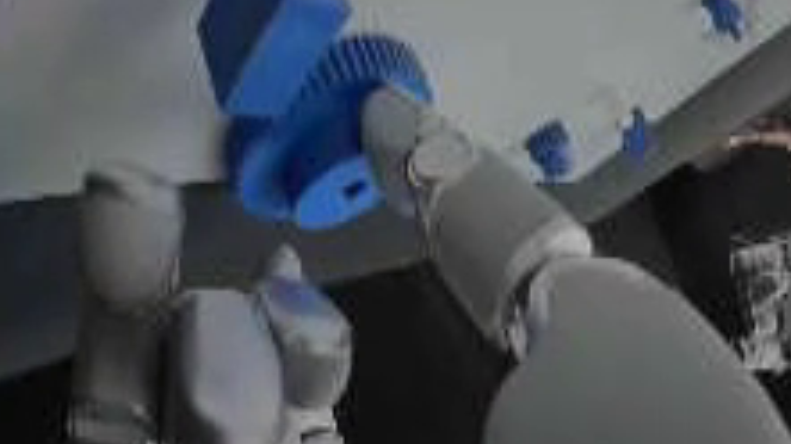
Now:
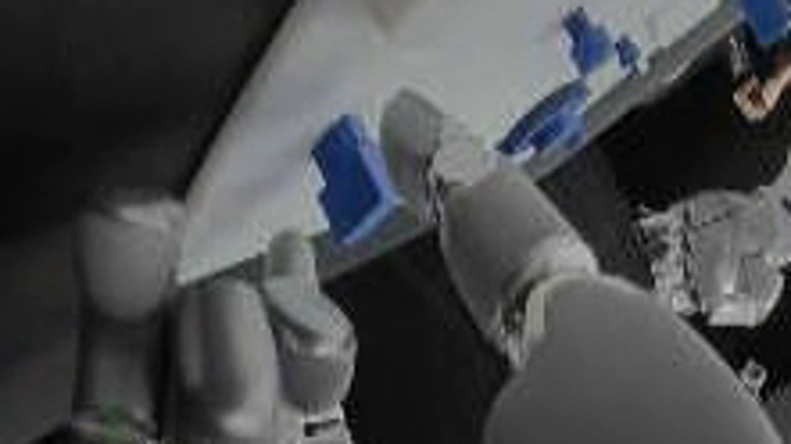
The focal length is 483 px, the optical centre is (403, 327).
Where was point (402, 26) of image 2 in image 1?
moved
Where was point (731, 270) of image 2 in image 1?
out of view
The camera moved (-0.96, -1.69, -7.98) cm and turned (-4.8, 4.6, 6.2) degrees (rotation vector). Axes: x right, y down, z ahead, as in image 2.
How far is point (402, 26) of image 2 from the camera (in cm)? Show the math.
Same point in image 1: it moved, so can't triangulate
Depth ~ 8.1 cm
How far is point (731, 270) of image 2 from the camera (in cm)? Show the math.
Same point in image 1: out of view, so can't triangulate
Depth ~ 34.2 cm
